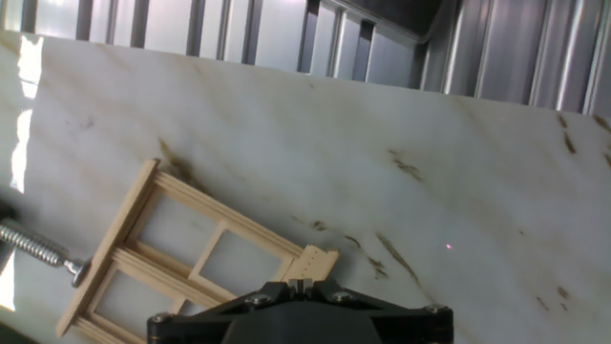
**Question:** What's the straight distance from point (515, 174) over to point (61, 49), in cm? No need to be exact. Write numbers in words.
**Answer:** Thirty-four centimetres.

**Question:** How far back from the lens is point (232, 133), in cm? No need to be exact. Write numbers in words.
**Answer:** Thirty-one centimetres.

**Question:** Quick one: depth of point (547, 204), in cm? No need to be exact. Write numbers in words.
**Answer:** Thirty-one centimetres.

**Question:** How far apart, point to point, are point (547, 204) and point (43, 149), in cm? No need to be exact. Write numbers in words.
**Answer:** Thirty-seven centimetres.

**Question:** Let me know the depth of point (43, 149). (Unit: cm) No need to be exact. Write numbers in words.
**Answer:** Thirty-one centimetres.

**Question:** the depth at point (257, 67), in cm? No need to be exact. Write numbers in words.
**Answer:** Thirty-one centimetres.

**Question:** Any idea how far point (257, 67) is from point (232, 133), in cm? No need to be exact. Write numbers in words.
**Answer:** Five centimetres.

